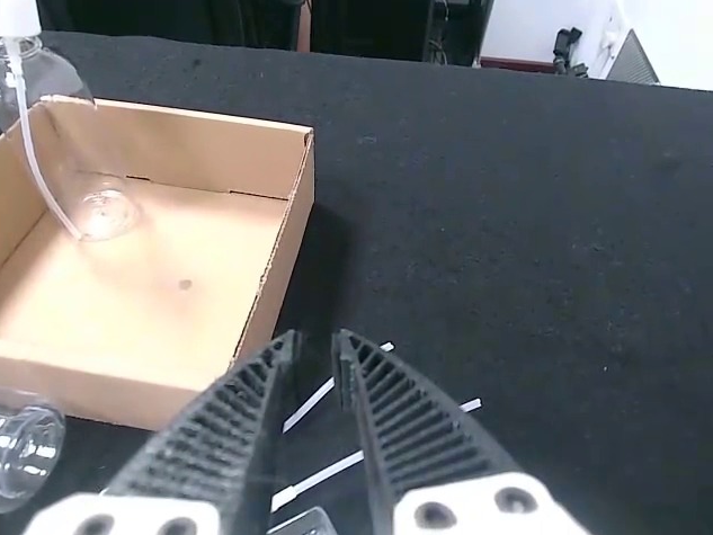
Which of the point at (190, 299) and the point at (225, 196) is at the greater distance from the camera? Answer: the point at (225, 196)
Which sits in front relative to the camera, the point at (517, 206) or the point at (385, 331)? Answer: the point at (385, 331)
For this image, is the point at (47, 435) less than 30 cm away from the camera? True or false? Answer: true
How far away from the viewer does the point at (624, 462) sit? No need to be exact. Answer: approx. 21 cm
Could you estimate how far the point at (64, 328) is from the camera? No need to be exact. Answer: approx. 24 cm
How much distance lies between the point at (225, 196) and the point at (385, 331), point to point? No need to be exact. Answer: approx. 12 cm
